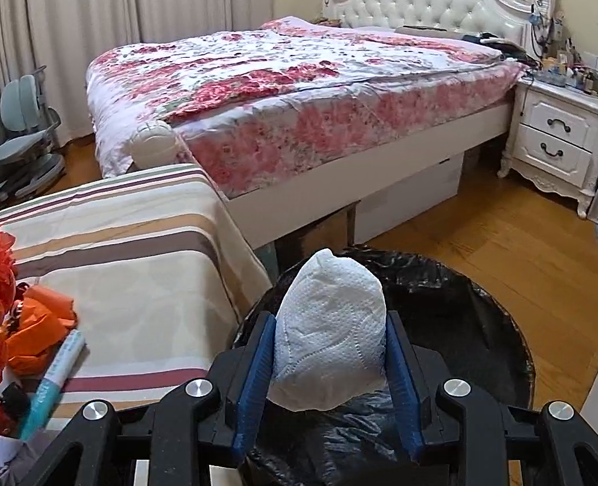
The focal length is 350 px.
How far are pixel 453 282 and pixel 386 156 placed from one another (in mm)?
758

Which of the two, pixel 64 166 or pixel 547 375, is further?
pixel 64 166

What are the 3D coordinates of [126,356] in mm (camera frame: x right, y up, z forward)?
(-118, -76, 209)

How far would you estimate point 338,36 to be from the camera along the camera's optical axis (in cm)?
174.3

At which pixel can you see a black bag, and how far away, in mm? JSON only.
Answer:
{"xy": [472, 312], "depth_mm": 320}

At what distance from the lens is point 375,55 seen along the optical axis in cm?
107.0

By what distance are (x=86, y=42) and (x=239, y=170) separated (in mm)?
2361

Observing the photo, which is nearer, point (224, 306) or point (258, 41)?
point (224, 306)

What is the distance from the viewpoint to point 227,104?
69.4 cm

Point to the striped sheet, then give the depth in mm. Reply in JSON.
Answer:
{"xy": [128, 255], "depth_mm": 293}

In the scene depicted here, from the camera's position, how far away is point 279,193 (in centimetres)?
85.2

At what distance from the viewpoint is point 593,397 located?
58.9cm

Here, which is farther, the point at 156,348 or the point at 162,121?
the point at 162,121

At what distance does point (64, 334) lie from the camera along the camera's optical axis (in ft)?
0.690

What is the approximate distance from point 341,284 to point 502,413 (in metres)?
0.059

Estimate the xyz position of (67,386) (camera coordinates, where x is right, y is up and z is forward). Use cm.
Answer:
(-15.8, -9.6, 18.6)

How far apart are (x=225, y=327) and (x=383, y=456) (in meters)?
0.198

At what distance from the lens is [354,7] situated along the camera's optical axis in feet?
7.300

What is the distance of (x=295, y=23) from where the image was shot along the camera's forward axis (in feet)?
6.891
